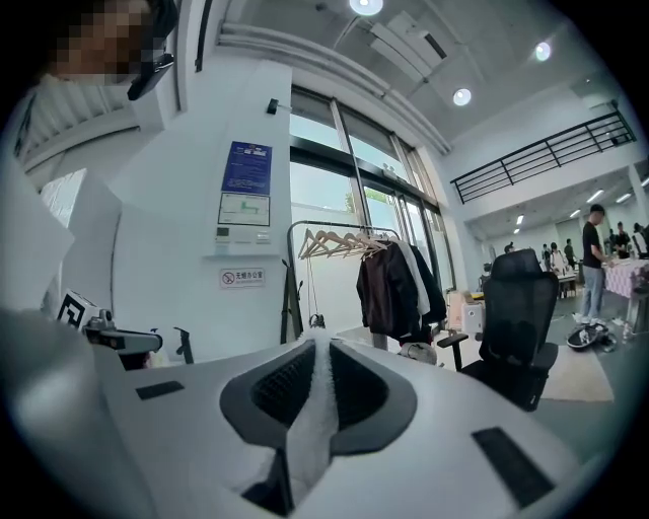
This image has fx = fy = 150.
### What is the distance between the camera and the coat rack seen at (397, 284)?
[1] 46.1 centimeters
[2] 93.9 centimeters
[3] 191.2 centimeters
2

### From where this photo was taken, how far away is the surface at (307, 222)?
[1] 718.5 centimeters
[2] 98.5 centimeters
[3] 370.5 centimeters
[4] 191.1 centimeters
2

### Compared with the surface at (415, 295), is the surface at (199, 269) farther from the camera?
[1] No
[2] Yes
1

### How distant is the surface at (320, 271) from the coat rack seen at (397, 284)?
[1] 112.2 centimeters
[2] 201.6 centimeters
[3] 362.3 centimeters
[4] 62.4 centimeters
4

